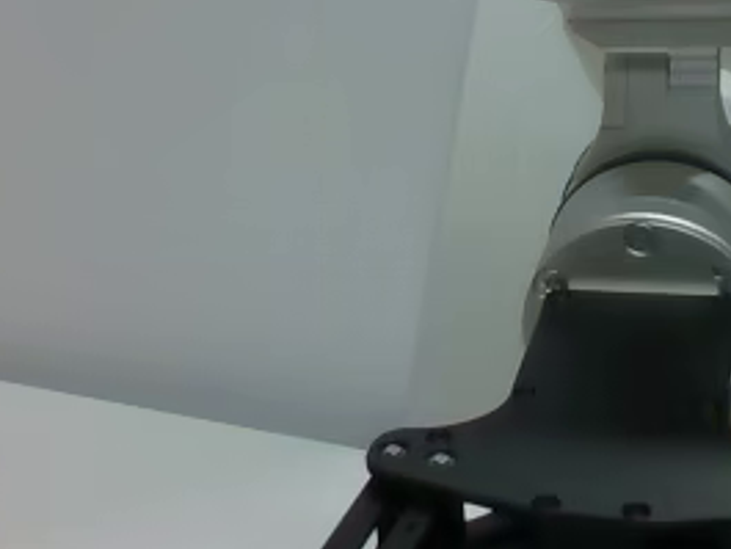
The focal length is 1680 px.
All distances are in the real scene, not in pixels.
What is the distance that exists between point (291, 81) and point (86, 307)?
15.1 centimetres

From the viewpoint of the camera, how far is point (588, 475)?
0.338 metres

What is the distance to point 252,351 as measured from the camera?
82.9 cm

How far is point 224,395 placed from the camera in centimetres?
83.3

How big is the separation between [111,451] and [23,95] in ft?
0.619

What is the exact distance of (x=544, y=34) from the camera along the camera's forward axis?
2.779 m

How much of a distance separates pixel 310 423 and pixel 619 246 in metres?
0.442

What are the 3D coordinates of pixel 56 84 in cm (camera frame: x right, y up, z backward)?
(-14.9, 9.2, -80.2)

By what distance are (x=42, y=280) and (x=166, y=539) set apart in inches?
8.73

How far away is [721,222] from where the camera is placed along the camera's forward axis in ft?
1.356

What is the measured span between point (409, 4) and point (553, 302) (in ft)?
1.350

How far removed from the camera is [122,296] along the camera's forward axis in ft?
2.700

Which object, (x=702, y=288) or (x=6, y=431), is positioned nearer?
(x=702, y=288)

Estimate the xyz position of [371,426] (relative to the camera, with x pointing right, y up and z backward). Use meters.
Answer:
(0.002, -0.074, -0.837)

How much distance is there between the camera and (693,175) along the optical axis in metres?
0.428

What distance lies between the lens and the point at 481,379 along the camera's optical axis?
9.518 feet

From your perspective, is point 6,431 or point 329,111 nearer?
point 6,431

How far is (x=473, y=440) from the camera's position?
0.358 meters

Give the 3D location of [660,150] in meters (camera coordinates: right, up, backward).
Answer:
(0.076, 0.032, -0.437)

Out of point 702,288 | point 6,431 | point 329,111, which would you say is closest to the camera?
point 702,288

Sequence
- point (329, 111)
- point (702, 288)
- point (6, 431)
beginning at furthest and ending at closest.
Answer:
1. point (329, 111)
2. point (6, 431)
3. point (702, 288)

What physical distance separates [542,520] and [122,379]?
525mm
